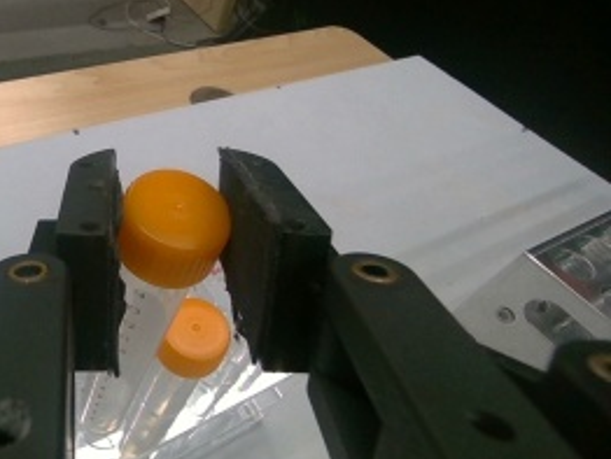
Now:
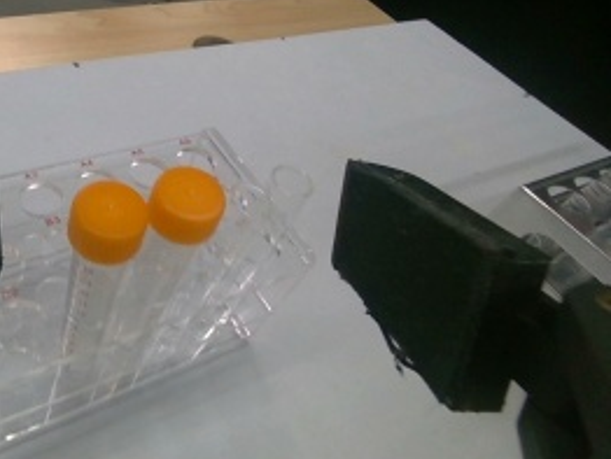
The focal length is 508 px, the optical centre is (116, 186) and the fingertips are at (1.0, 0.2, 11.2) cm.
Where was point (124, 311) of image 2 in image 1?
[134, 418]
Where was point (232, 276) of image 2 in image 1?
[239, 375]
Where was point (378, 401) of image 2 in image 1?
out of view
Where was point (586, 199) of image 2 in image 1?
[591, 262]
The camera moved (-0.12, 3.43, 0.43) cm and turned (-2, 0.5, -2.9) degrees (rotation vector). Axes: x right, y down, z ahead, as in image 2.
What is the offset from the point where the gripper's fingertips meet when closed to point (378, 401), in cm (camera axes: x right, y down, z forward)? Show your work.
In image 1: out of view, so can't triangulate
Depth by eye ≈ 23.9 cm
Right of the camera ≈ 12.5 cm
Down from the camera ≈ 10.2 cm
Offset = (right, down, depth) − fingertips = (12.5, 10.2, 23.9) − (1.0, 0.2, 11.2) = (11.5, 10.0, 12.7) cm
Between the fingers? no
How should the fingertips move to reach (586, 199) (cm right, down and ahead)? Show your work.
In image 1: (591, 262)
Lens distortion: small
Corrected for the turn = (591, 262) rotated by (2, -0.5, 2.9) degrees = (576, 267)
Shift in y = 267 − 199 = 68 px
Pixels from centre = 267 − 186 = 81 px
Depth = (focal length × move down − pixels from centre × move ahead) / shift = (508 × 3.43 − 81 × 0.43) / 68 = (1742.44 − 34.83) / 68 = 1707.61 / 68 = 25.1 cm
Right of the camera ≈ 23.5 cm
Down from the camera ≈ 0.6 cm
Offset = (right, down, depth) − fingertips = (23.5, 0.6, 25.1) − (1.0, 0.2, 11.2) = (22.5, 0.4, 13.9) cm
Between the fingers? no
